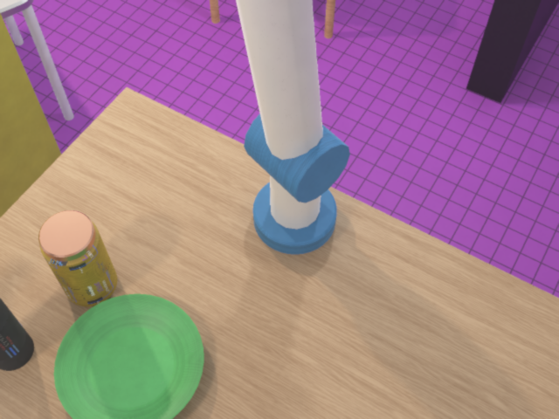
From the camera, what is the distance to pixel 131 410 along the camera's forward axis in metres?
0.957

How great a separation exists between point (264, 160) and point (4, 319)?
1.293ft

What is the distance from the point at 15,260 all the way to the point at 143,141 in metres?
0.290

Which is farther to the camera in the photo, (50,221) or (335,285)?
(335,285)

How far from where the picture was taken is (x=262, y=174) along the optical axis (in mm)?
1176

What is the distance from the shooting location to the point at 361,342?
1.015m

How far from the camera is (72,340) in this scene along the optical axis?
0.998 m

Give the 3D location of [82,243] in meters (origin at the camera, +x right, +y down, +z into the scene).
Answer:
(-0.259, 0.045, 0.928)

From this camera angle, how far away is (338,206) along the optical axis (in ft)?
3.743

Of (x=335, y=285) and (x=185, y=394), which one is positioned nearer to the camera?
(x=185, y=394)

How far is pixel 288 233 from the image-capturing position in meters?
1.073

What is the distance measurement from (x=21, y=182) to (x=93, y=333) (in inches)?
29.67

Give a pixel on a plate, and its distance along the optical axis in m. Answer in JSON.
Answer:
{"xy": [129, 360], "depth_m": 0.997}

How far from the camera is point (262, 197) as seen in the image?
1.108 metres

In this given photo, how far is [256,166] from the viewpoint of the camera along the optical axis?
1.185m

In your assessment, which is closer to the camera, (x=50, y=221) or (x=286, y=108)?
(x=286, y=108)

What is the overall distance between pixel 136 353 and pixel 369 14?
5.550 feet

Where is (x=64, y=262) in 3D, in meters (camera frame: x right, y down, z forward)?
(-0.284, 0.070, 0.932)
